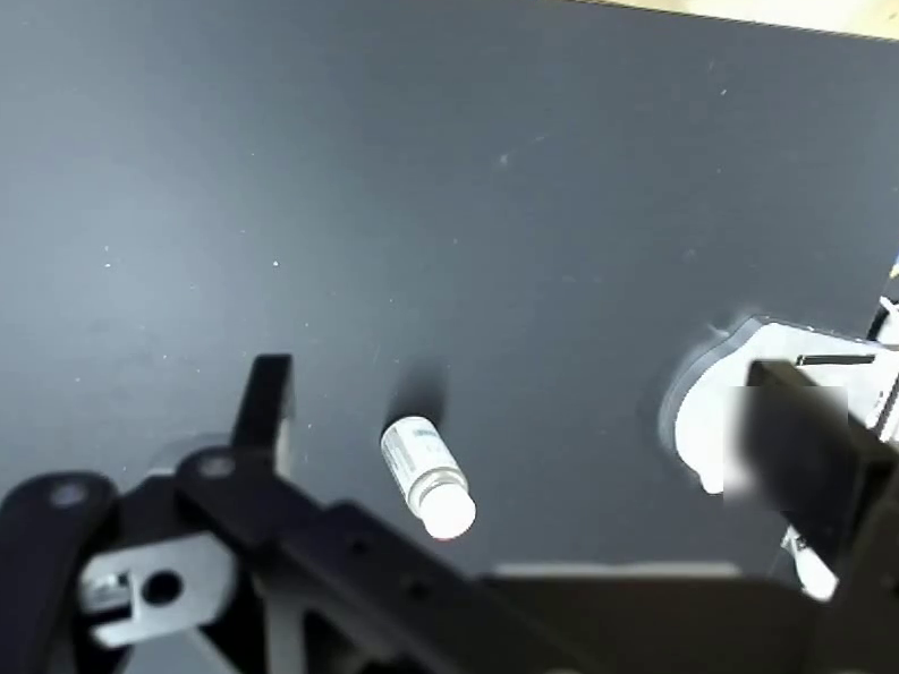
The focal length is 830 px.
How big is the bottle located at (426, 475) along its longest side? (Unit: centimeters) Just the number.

11.3

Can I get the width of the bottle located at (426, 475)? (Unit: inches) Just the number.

1.9

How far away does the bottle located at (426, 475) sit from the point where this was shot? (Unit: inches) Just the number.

25.5

